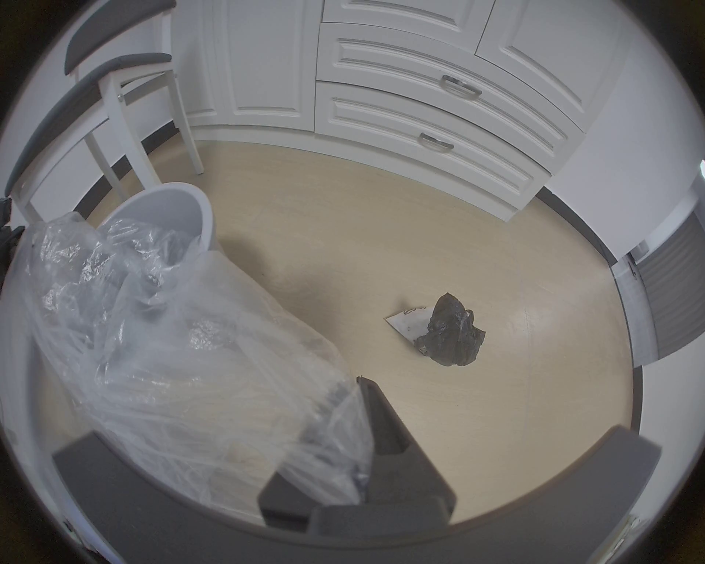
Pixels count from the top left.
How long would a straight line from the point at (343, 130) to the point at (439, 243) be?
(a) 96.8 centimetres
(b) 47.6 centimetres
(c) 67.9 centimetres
b
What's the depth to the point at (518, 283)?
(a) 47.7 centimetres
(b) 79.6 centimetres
a
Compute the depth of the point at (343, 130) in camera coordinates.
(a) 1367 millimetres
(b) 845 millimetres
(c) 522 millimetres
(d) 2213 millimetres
c
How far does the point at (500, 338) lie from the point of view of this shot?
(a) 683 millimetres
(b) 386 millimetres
b
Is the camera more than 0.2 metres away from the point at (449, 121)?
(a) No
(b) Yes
b
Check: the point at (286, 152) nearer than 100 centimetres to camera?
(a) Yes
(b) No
a
